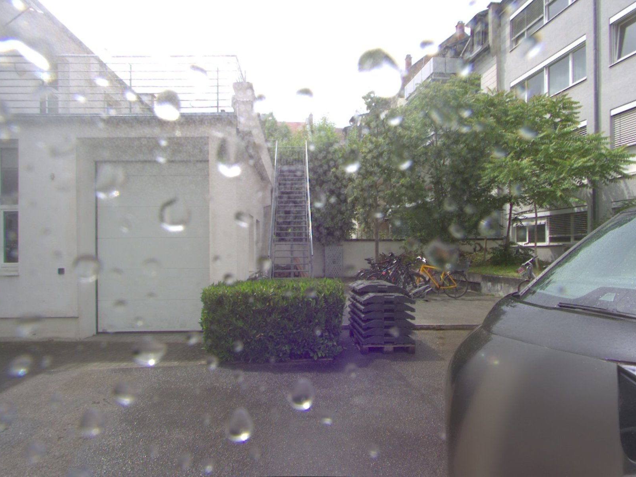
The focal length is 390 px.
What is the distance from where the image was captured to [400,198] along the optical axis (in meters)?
13.6

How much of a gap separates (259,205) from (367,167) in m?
4.05

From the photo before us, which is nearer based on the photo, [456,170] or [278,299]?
[278,299]

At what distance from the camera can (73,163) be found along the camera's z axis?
7.11 m

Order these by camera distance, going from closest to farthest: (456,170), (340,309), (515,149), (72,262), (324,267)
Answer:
(340,309) < (72,262) < (515,149) < (456,170) < (324,267)

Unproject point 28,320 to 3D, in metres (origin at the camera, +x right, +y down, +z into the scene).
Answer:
(-5.35, 1.46, 6.98)

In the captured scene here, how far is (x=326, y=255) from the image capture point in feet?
59.0

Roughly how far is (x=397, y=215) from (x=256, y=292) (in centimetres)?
1257

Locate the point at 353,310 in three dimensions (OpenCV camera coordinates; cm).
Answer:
(58, 115, 645)

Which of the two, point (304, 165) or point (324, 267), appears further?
point (324, 267)

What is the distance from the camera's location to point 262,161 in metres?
9.86

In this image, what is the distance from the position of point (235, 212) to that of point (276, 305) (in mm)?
2613

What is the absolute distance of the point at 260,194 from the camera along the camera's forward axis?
1167 centimetres

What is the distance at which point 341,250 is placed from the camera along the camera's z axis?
18034mm

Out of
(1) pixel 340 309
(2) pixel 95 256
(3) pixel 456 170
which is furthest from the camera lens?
(3) pixel 456 170

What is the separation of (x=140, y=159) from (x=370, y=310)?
5.44 m

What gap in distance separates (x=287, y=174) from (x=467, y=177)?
23.1ft

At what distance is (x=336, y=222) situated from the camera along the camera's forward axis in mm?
18030

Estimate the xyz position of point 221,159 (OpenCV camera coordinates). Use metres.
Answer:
(-1.81, -1.42, 7.21)

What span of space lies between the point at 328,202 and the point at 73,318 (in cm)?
1203

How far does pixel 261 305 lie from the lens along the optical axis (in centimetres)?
513

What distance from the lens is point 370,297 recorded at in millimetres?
5861
